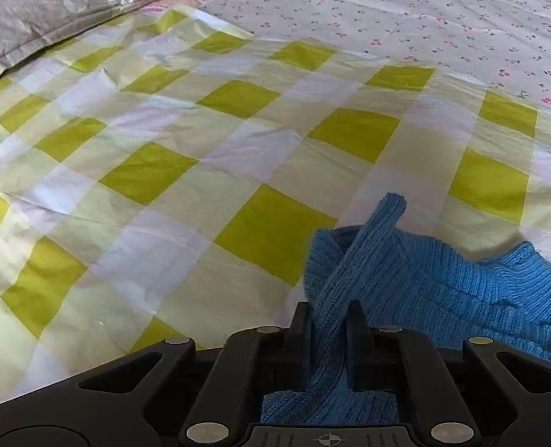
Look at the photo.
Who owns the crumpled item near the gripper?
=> Can't tell from the photo.
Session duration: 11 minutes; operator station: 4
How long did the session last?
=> The session lasted 11 minutes.
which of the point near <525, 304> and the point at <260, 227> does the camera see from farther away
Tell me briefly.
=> That's the point at <260, 227>.
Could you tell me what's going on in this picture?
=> A black gripper is at a crumpled piece of blue fabric lying on a yellow-green and white checkered cloth, with small-patterned pale fabric behind it.
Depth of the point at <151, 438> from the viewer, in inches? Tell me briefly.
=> It's roughly 2.2 inches from the lens.
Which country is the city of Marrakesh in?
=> Morocco.
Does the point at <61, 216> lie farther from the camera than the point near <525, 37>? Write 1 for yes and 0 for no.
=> 0
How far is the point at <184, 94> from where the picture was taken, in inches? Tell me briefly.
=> Roughly 14.7 inches from the viewpoint.
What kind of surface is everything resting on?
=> It is resting on a soft, checkered fabric in yellow-green and pale tones.
